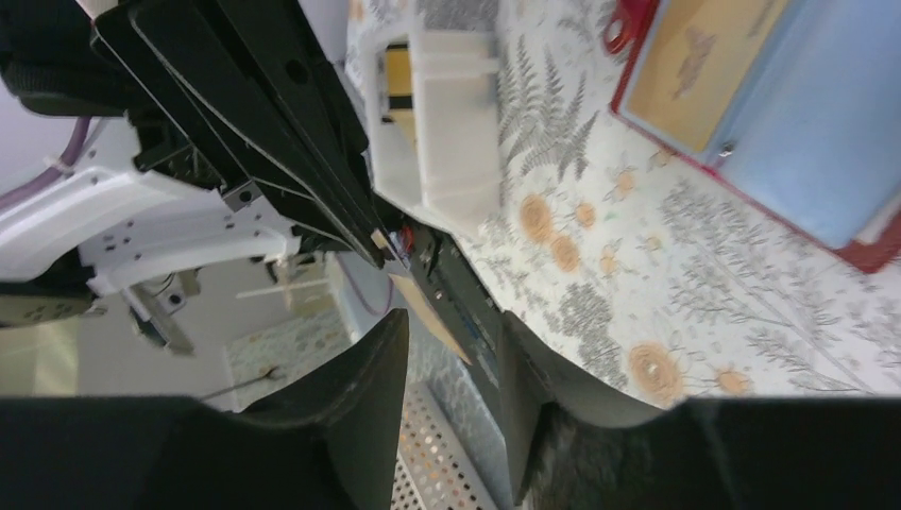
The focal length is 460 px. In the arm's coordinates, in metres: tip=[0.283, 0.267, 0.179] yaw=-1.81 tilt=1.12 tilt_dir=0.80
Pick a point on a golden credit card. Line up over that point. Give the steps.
Golden credit card: at (708, 32)
Going straight down, the gripper lands at: (756, 228)
Offset right in the image ≈ -0.036 m
Offset up in the image ≈ 0.090 m
Image right, in the arm's axes = (cos(yaw), sin(yaw)) = (cos(-1.81), sin(-1.81)) = (-0.237, -0.972)
Image up, in the arm's axes = (-sin(yaw), cos(yaw)) = (0.972, -0.237)
Move = offset right × image right + offset up × image up = -0.036 × (-0.237, -0.972) + 0.090 × (0.972, -0.237) = (0.096, 0.014) m
Target = tip + move = (0.283, 0.267) + (0.096, 0.014) = (0.379, 0.281) m
Length of the move = √(0.096² + 0.014²) = 0.097 m
Lined up before moving (within 0.02 m)? 0.097 ≥ 0.02, so no
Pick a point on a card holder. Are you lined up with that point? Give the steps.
Card holder: at (761, 80)
Going straight down, the gripper lands at: (756, 228)
Offset right in the image ≈ -0.008 m
Offset up in the image ≈ 0.069 m
Image right, in the arm's axes = (cos(yaw), sin(yaw)) = (cos(-1.81), sin(-1.81)) = (-0.237, -0.972)
Image up, in the arm's axes = (-sin(yaw), cos(yaw)) = (0.972, -0.237)
Move = offset right × image right + offset up × image up = -0.008 × (-0.237, -0.972) + 0.069 × (0.972, -0.237) = (0.069, -0.009) m
Target = tip + move = (0.283, 0.267) + (0.069, -0.009) = (0.352, 0.258) m
Length of the move = √(0.069² + (-0.009)²) = 0.070 m
Lined up (within 0.02 m)? 0.070 ≥ 0.02, so no
